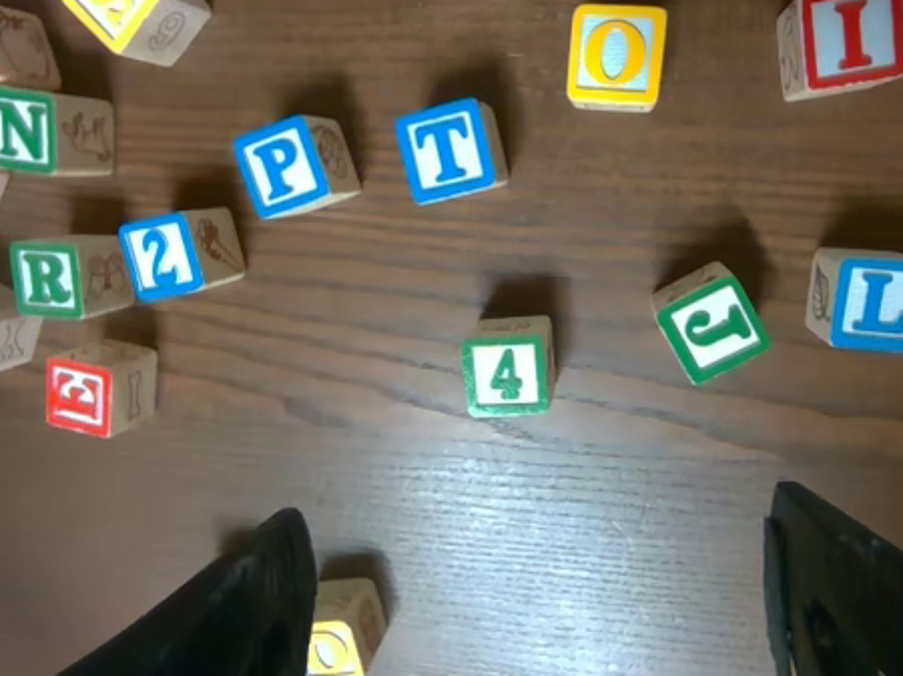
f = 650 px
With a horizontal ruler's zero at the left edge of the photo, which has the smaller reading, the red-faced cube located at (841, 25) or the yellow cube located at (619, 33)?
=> the yellow cube
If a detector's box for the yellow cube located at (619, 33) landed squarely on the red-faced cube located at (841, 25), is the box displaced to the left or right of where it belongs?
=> right
